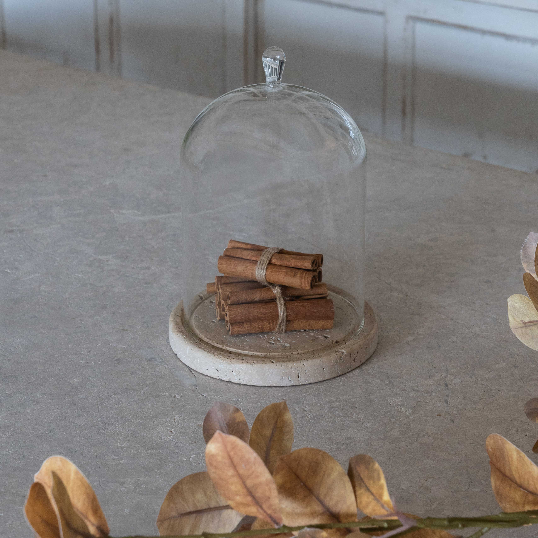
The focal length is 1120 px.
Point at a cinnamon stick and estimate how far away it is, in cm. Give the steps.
Location: (272, 311)
Endpoints: (226, 313), (333, 309)
Span in the image = sqrt((333 - 226)^2 + (313 - 309)^2) = 107 px
Physical span: about 7.7 cm
Distance from the camera = focal length * physical span / span in the image = 1120 * 7.7 / 107 = 80.6 cm
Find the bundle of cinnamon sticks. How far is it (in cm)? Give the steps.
Location: (261, 298)
Endpoints: (209, 282), (332, 301)
Span in the image = sqrt((332 - 209)^2 + (301 - 282)^2) = 124 px
Physical span: about 9.0 cm
Distance from the camera = focal length * physical span / span in the image = 1120 * 9.0 / 124 = 81.3 cm
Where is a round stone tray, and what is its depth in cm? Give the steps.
Location: (273, 347)
Endpoints: (171, 347), (376, 344)
Span in the image = sqrt((376 - 171)^2 + (347 - 344)^2) = 205 px
Physical span: about 14.4 cm
Distance from the camera = focal length * physical span / span in the image = 1120 * 14.4 / 205 = 78.7 cm
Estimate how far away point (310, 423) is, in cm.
73.4
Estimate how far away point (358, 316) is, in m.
0.84
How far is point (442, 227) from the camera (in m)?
1.03
